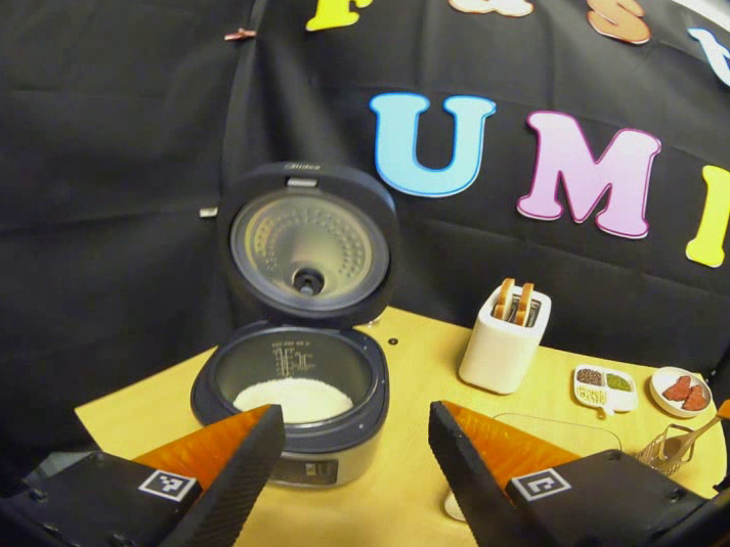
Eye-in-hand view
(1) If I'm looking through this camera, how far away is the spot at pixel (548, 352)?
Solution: It's about 690 mm away.
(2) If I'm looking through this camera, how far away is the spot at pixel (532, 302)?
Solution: It's about 605 mm away.
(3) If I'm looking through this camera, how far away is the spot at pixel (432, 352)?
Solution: It's about 691 mm away.
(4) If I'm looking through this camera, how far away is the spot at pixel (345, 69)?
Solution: It's about 800 mm away.
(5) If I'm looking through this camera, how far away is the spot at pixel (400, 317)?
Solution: It's about 830 mm away.
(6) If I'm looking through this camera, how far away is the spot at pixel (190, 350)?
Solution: It's about 1014 mm away.
